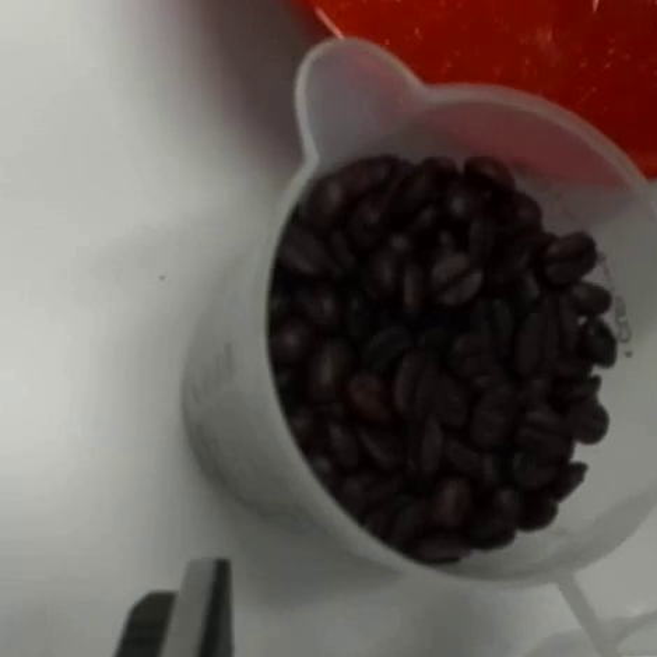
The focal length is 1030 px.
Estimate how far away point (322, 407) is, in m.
0.18
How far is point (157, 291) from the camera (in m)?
0.24
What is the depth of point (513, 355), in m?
0.19
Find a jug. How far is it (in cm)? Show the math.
Position in the image: (509, 129)
Edge pixels: (375, 560), (639, 174)
Size in the image = √((639 − 375)² + (560 − 174)²) = 468 px
True size ≈ 8.5 cm
Depth = focal length × true size ÷ size in the image = 1030 × 8.5 ÷ 468 = 18.7 cm
